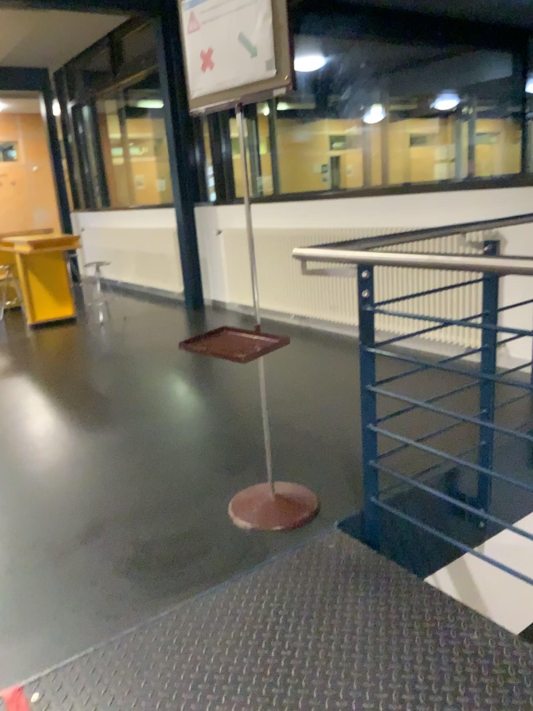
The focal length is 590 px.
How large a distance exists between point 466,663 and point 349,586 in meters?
0.42

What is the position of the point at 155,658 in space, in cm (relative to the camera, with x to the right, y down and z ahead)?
(-29, 83, 158)

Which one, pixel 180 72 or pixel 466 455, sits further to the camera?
pixel 466 455

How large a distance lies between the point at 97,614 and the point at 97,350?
3.36 m

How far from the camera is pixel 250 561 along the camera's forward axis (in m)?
1.99

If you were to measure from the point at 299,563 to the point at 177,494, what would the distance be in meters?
0.70

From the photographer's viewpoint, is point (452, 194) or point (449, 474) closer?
point (449, 474)

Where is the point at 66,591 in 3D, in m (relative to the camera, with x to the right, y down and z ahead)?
(-0.63, 0.77, 1.88)

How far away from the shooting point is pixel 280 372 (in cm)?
389

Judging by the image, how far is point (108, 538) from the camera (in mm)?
2168

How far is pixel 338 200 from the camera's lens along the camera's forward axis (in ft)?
15.4

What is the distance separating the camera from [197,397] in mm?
3650

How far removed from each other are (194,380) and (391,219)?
1.81 metres

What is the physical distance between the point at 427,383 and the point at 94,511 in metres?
1.64

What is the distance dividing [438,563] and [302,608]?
0.87 m

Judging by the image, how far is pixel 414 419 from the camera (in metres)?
2.63

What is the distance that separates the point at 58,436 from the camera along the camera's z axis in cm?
319

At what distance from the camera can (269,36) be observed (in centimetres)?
172

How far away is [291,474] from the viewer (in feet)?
8.38

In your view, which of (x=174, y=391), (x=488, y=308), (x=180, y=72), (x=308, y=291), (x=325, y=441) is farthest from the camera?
(x=308, y=291)

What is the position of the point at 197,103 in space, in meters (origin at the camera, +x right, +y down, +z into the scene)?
(-0.23, -0.84, 2.04)

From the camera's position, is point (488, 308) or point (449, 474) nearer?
point (488, 308)

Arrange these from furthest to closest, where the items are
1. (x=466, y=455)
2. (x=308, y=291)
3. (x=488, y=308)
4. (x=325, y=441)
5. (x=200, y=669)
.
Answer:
(x=308, y=291), (x=325, y=441), (x=466, y=455), (x=488, y=308), (x=200, y=669)
